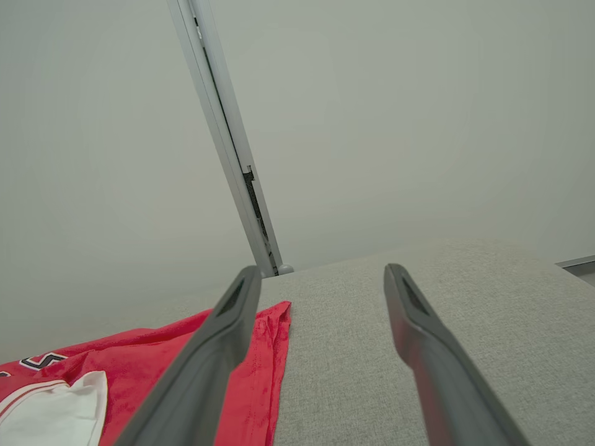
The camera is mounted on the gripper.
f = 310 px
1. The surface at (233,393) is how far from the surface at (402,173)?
59.5 cm
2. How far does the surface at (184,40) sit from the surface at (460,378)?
72.1 cm
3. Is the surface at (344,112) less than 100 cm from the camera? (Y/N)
Y
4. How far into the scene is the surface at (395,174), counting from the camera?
70.2 cm
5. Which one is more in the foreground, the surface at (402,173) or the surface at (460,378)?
the surface at (460,378)
